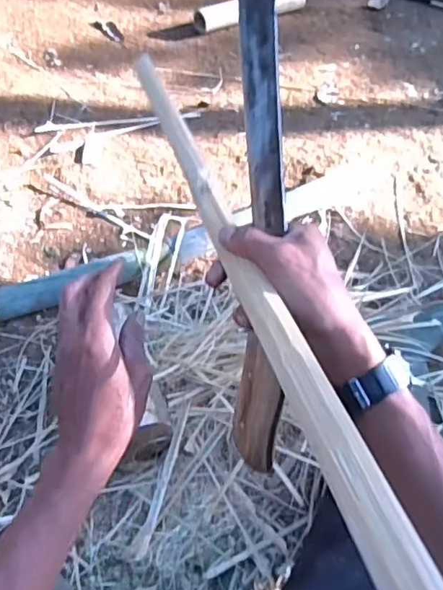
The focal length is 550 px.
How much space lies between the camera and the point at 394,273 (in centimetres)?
127.8

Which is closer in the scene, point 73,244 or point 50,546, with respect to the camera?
point 50,546

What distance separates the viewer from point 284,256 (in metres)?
0.369

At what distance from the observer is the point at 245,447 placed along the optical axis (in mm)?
410

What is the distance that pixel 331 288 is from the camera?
0.365 metres

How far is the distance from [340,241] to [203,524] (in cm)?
75.0

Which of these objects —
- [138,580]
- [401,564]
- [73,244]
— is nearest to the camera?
[401,564]

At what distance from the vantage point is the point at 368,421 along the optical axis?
1.161 ft

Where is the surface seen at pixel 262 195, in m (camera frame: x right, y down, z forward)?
(0.032, -0.077, 0.414)

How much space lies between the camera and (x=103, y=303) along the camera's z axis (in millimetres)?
406

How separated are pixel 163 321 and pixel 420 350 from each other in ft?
1.642

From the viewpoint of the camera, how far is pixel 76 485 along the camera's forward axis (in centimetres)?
37.1

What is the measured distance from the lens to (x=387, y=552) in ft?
0.785

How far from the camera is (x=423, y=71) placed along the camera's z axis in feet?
6.483

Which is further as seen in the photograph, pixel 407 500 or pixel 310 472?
pixel 310 472

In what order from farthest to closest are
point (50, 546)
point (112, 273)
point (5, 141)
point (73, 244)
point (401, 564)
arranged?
1. point (5, 141)
2. point (73, 244)
3. point (112, 273)
4. point (50, 546)
5. point (401, 564)

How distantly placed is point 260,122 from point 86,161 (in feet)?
4.038

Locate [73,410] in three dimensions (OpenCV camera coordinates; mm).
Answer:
(-102, 79, 388)

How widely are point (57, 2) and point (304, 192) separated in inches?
59.64

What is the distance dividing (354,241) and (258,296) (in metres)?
1.035

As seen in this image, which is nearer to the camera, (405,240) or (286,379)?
(286,379)

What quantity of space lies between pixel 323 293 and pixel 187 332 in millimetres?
714

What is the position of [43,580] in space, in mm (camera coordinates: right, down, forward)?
(-111, 178, 356)
